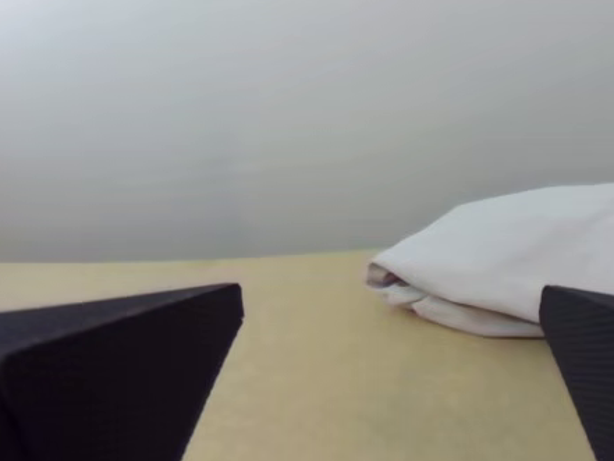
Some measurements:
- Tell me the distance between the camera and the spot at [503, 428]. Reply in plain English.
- The spot at [503, 428] is at a depth of 24.9cm.
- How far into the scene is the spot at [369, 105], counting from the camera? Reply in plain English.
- The camera sees the spot at [369, 105] at a depth of 64.4cm.
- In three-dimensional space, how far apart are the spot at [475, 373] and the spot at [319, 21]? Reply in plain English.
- Between the spot at [475, 373] and the spot at [319, 21], the distance is 51.6cm.
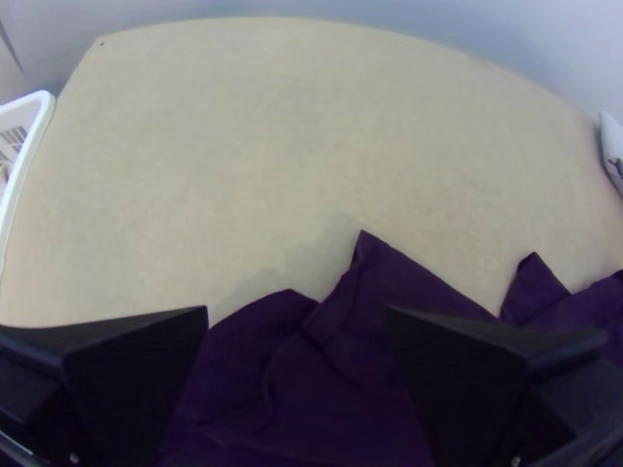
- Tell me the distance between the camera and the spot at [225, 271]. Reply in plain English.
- The spot at [225, 271] is at a depth of 20.9cm.
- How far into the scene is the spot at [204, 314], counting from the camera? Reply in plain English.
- The camera sees the spot at [204, 314] at a depth of 10.4cm.
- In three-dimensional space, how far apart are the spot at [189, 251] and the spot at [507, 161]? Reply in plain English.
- Between the spot at [189, 251] and the spot at [507, 161], the distance is 34.7cm.
